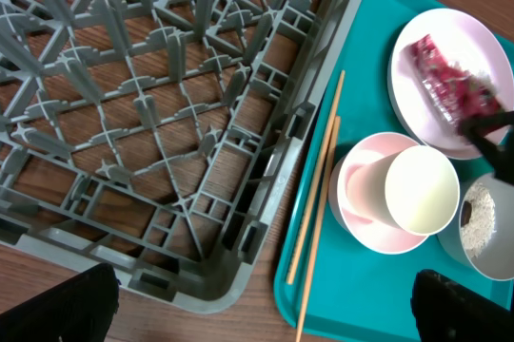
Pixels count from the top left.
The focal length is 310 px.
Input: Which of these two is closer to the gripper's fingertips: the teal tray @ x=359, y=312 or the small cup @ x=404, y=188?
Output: The small cup.
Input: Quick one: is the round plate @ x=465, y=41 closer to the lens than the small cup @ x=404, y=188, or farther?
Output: Farther.
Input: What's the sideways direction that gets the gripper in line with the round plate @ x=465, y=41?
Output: Right.
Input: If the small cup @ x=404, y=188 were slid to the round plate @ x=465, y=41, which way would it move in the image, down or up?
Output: Up.
